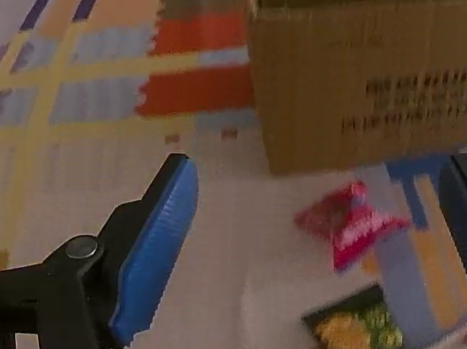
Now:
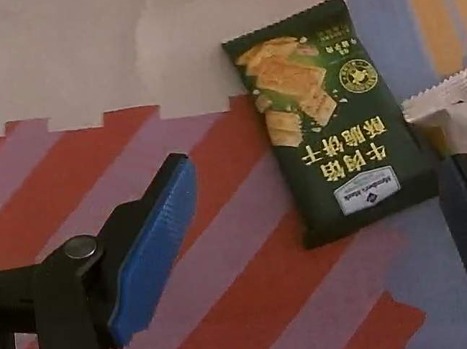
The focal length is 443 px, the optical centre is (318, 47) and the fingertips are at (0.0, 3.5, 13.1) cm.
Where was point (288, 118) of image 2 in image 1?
out of view
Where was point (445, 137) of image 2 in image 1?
out of view
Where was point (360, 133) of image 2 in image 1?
out of view
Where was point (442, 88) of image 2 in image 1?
[443, 343]
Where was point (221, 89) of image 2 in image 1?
[304, 345]
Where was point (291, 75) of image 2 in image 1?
[349, 339]
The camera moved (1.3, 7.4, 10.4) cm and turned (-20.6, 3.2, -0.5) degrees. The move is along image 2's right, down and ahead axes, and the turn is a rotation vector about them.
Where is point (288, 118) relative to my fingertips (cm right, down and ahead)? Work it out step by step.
Same point in image 1: out of view, so can't triangulate
Depth by eye ~ 15.1 cm
Right of the camera = (x - centre x) * depth / focal length = (288 - 318) * 15.1 / 443 = -1.0 cm
Down from the camera = (y - centre y) * depth / focal length = (118 - 47) * 15.1 / 443 = 2.4 cm
From the fingertips = (right, down, depth) - fingertips = (-1.0, 2.4, 15.1) - (0.0, 3.5, 13.1) = (-1.0, -1.1, 2.0) cm
Between the fingers? no
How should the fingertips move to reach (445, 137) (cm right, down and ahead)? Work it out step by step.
Same point in image 1: out of view, so can't triangulate
Depth by eye ~ 14.3 cm
Right of the camera ~ 4.3 cm
Down from the camera ~ 3.0 cm
From the fingertips = (right, down, depth) - fingertips = (4.3, 3.0, 14.3) - (0.0, 3.5, 13.1) = (4.3, -0.5, 1.2) cm
Between the fingers? maybe
